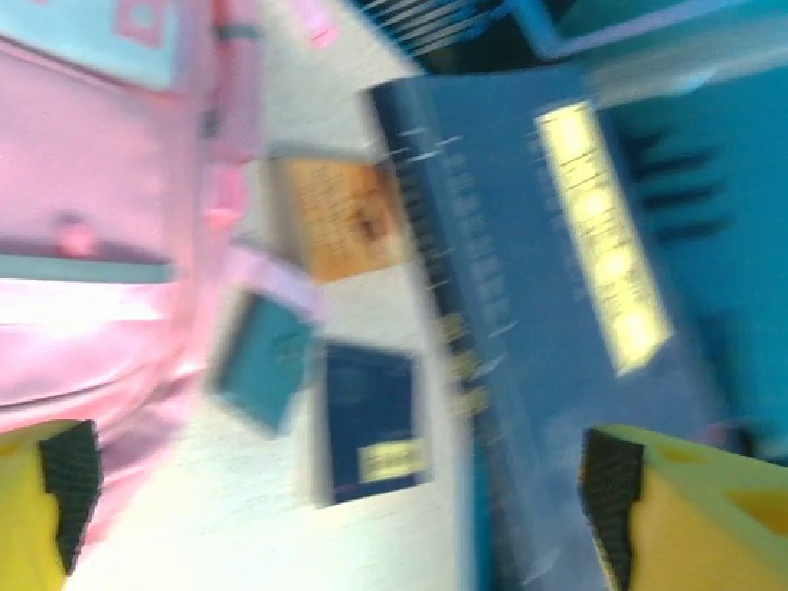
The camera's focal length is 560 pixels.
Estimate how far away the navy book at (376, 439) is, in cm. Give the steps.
Real span ≈ 13.3 cm
Endpoints: (373, 349), (378, 493)
Span in the image = √((378 - 373)² + (493 - 349)²) = 144 px
Distance = focal length · real span / span in the image = 560 · 13.3 / 144 = 51.7 cm
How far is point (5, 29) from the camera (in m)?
0.23
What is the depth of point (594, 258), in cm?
17.6
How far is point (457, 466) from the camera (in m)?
0.68
